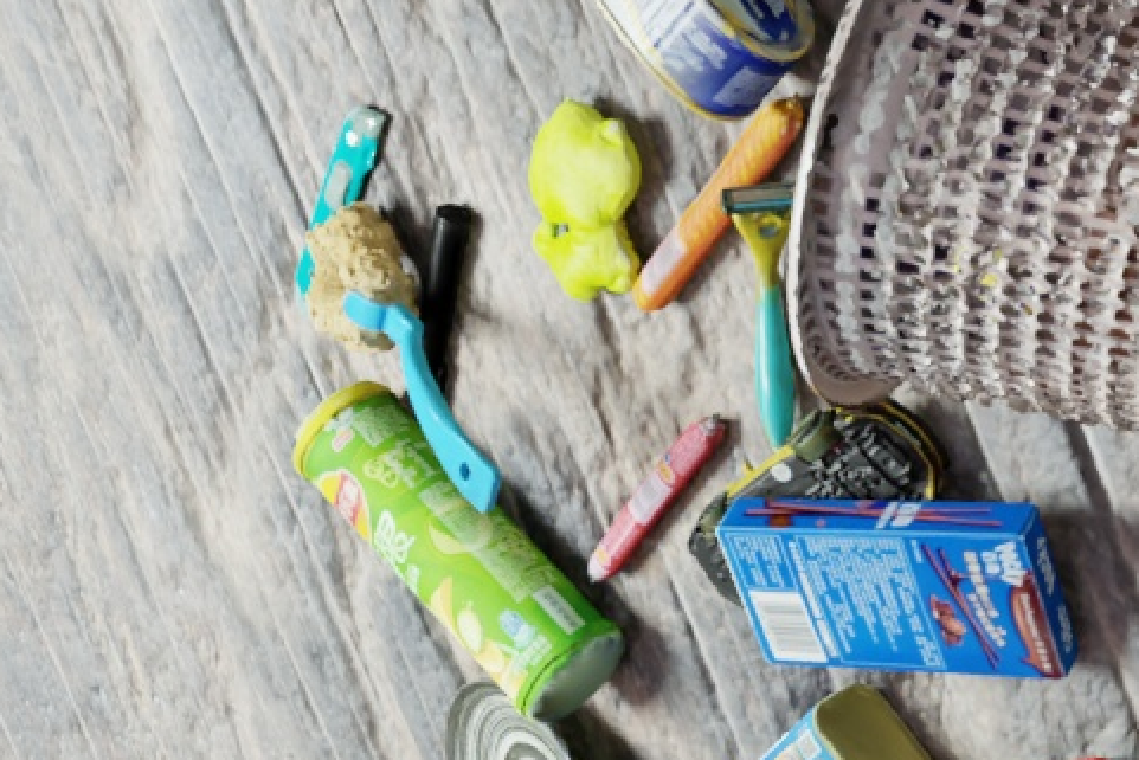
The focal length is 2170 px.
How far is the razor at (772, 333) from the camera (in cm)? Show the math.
Opposite edges: (741, 186), (787, 441)
True span parallel to the image plane ≈ 12.3 cm
Apparent span = sqrt((787 - 741)^2 + (441 - 186)^2) = 259 px
Distance = focal length * true span / apparent span = 2170 * 12.3 / 259 = 103.1 cm
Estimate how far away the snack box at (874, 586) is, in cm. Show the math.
Opposite edges: (735, 583), (1065, 593)
True span parallel to the image plane ≈ 15.2 cm
Apparent span = sqrt((1065 - 735)^2 + (593 - 583)^2) = 330 px
Distance = focal length * true span / apparent span = 2170 * 15.2 / 330 = 100.0 cm
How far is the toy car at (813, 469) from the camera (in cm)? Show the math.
Opposite edges: (691, 553), (929, 427)
True span parallel to the image plane ≈ 12.8 cm
Apparent span = sqrt((929 - 691)^2 + (553 - 427)^2) = 269 px
Distance = focal length * true span / apparent span = 2170 * 12.8 / 269 = 103.3 cm
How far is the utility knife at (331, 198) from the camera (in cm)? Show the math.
Opposite edges: (377, 106), (305, 303)
True span parallel to the image plane ≈ 11.9 cm
Apparent span = sqrt((377 - 305)^2 + (303 - 106)^2) = 210 px
Distance = focal length * true span / apparent span = 2170 * 11.9 / 210 = 123.0 cm
